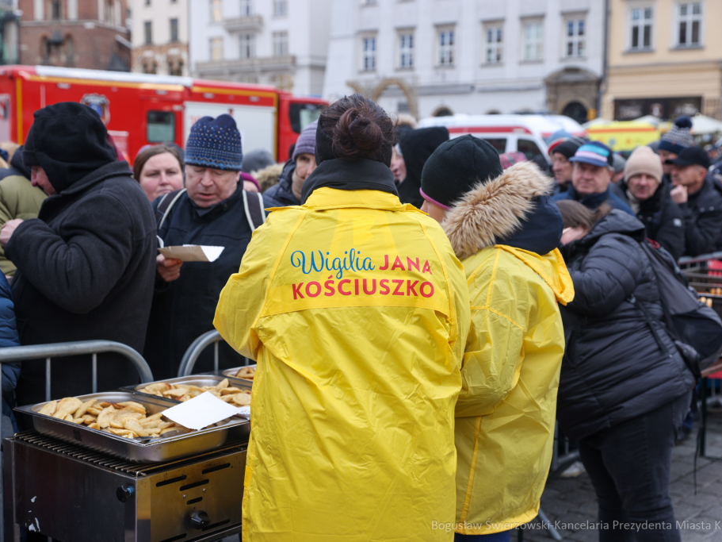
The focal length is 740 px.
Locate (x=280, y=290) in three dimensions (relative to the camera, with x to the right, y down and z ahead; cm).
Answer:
(-23, 6, 207)

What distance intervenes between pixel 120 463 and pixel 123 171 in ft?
4.20

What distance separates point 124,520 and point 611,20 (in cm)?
3574

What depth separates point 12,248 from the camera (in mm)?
2841

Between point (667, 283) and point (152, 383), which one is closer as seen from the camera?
point (152, 383)

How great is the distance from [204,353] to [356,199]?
1865 millimetres

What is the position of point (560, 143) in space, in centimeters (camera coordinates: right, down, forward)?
(167, -107, 618)

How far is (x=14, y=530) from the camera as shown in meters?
2.63

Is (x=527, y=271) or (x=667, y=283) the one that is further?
(x=667, y=283)

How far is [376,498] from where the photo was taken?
2066 mm

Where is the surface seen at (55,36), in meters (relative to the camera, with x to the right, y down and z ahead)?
(-24.16, -18.57, 58.67)

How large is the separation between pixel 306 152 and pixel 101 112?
1034 cm

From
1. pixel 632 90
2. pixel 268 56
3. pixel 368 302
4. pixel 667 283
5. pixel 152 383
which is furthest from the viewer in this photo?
pixel 268 56

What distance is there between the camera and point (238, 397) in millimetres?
2851

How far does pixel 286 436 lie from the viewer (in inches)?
81.5

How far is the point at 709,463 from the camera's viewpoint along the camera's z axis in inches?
217

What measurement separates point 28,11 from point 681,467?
65645 mm

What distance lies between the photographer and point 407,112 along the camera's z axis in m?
37.1

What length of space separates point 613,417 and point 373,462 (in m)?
1.67

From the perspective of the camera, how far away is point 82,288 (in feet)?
9.20

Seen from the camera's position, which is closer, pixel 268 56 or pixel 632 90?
pixel 632 90

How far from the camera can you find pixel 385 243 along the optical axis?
211cm

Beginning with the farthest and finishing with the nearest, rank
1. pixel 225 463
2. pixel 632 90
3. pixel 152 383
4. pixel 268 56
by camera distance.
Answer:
pixel 268 56
pixel 632 90
pixel 152 383
pixel 225 463
